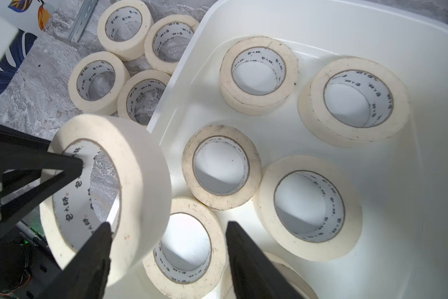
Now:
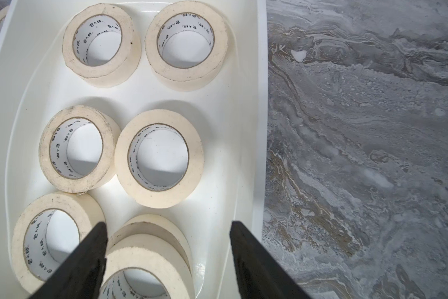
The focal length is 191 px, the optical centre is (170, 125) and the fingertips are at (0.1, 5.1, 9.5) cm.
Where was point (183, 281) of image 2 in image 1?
out of view
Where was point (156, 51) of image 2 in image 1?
[322, 99]
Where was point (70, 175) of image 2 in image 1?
[206, 188]
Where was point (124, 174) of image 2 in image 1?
[268, 209]
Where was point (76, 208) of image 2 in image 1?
[212, 223]
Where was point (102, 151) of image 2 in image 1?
[247, 178]
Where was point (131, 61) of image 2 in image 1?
[285, 99]
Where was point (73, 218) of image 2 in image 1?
[207, 231]
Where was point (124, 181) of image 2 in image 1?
[265, 216]
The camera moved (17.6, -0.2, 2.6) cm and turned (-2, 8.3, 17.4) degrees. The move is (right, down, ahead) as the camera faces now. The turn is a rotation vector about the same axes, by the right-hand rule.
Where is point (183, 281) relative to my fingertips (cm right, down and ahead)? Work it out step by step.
Same point in image 1: out of view, so can't triangulate
Estimated depth ~ 18.7 cm
Right of the camera ~ 1.2 cm
Down from the camera ~ 14.3 cm
From the fingertips = (right, down, depth) - fingertips = (1.2, 14.3, 18.7) - (0.1, 5.1, 9.5) = (1.1, 9.2, 9.2) cm
Between the fingers? no
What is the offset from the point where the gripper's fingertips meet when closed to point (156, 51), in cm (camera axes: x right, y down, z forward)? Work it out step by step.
Same point in image 1: (322, 99)
Lens distortion: small
With the camera's turn undone = (322, 99) rotated by (2, -8.3, -17.4) degrees = (269, 58)
Disparity in x = 269 - 156 = 113 px
Pixels from centre = 269 - 170 = 99 px
Depth = (focal length * move right - pixels from centre * move ahead) / disparity = (191 * 17.6 - 99 * 2.6) / 113 = (3361.6 - 257.4) / 113 = 3104.2 / 113 = 27.5 cm
Right of the camera ~ -2.0 cm
Down from the camera ~ -9.9 cm
From the fingertips = (right, down, depth) - fingertips = (-2.0, -9.9, 27.5) - (0.1, 5.1, 9.5) = (-2.1, -15.0, 18.0) cm
Between the fingers? no
